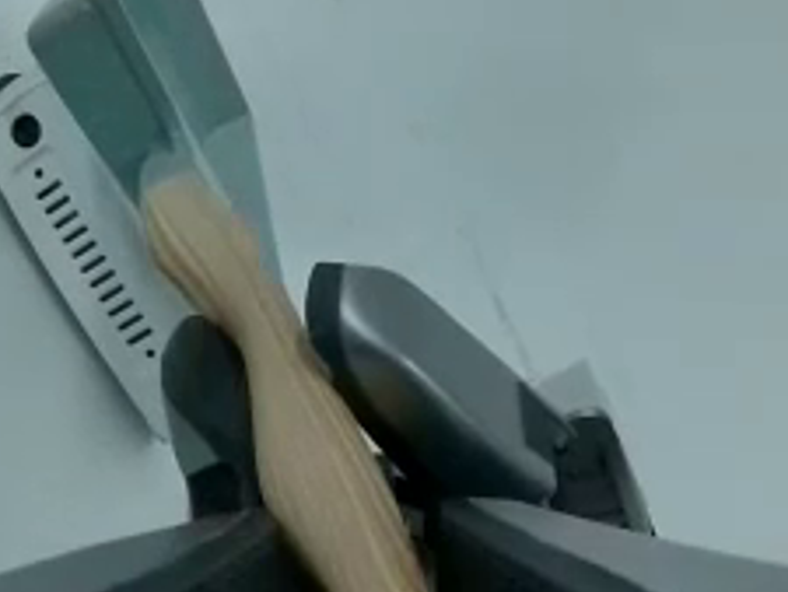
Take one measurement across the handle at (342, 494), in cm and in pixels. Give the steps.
True span ≈ 2.4 cm
Edges: (276, 521), (384, 478)
Span in pixels = √((384 − 276)² + (521 − 478)²) = 116 px
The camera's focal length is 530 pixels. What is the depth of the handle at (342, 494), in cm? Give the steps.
Depth = focal length × true span / span in pixels = 530 × 2.4 / 116 = 11.0 cm
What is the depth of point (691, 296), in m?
0.677
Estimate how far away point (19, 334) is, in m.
0.297
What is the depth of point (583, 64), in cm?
63.6
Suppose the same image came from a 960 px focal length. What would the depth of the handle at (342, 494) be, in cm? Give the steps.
Depth = focal length × true span / span in pixels = 960 × 2.4 / 116 = 19.9 cm
